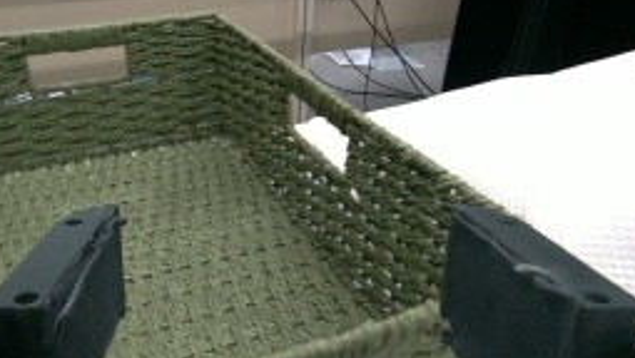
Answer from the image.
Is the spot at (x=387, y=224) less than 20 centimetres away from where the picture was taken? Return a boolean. False
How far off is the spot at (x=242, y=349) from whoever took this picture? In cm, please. 29.5 centimetres
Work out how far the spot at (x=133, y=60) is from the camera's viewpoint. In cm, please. 45.3 centimetres
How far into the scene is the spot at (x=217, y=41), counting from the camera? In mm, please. 474 millimetres
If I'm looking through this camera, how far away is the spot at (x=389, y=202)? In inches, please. 11.9 inches
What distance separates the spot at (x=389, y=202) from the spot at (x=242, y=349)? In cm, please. 11.5 centimetres
